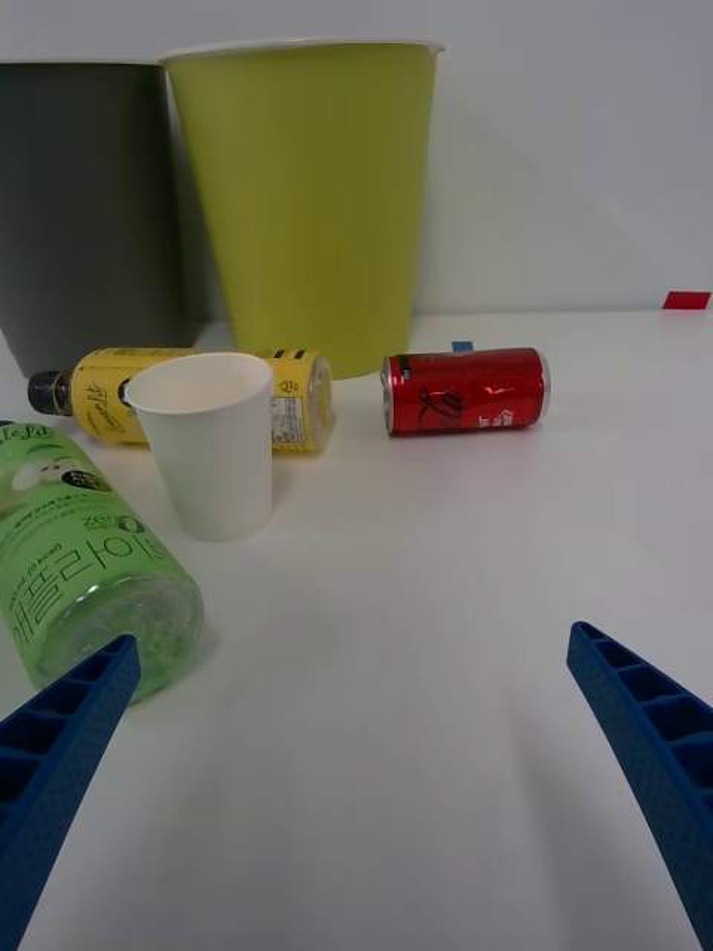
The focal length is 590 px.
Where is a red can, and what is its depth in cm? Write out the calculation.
Pixel: (467, 391)
Endpoints: (383, 397), (548, 386)
Size in pixels = sqrt((548 - 383)^2 + (397 - 386)^2) = 165 px
Physical size ≈ 10.6 cm
Depth = focal length * physical size / size in pixels = 590 * 10.6 / 165 = 37.9 cm
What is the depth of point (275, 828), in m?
0.184
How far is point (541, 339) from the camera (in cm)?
55.1
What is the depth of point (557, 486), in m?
0.341
